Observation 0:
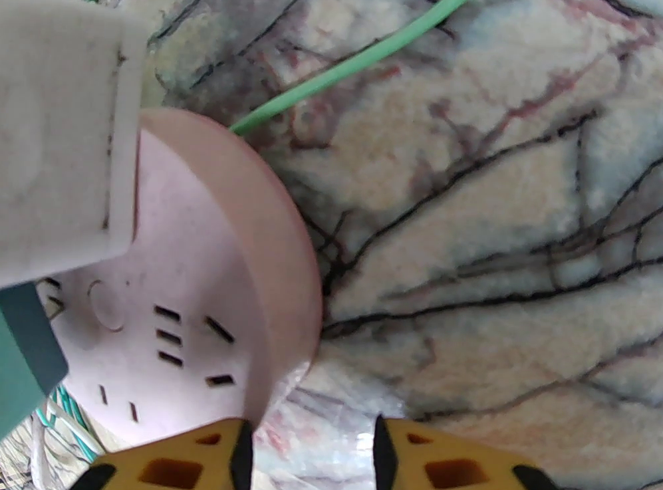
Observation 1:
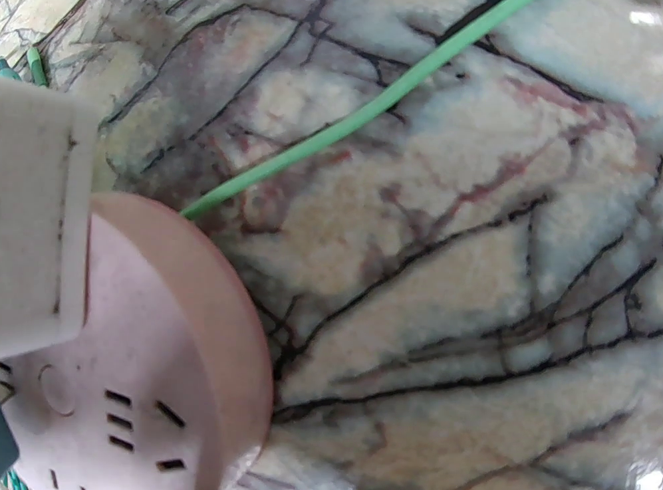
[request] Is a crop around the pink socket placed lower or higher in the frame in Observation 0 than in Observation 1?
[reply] higher
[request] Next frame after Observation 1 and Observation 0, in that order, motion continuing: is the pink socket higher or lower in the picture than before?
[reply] higher
